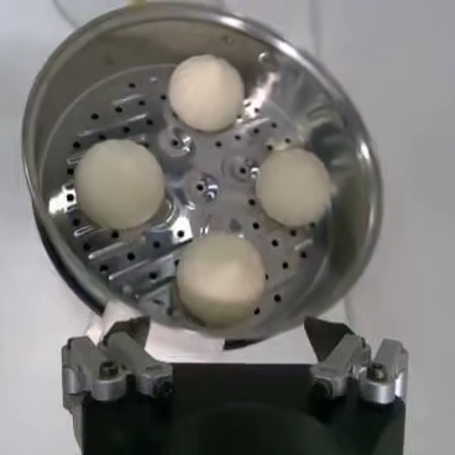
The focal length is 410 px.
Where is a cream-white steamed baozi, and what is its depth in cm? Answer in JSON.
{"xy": [207, 84], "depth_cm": 37.5}
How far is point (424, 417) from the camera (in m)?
0.500
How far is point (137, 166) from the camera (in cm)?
31.6
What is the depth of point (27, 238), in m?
0.468
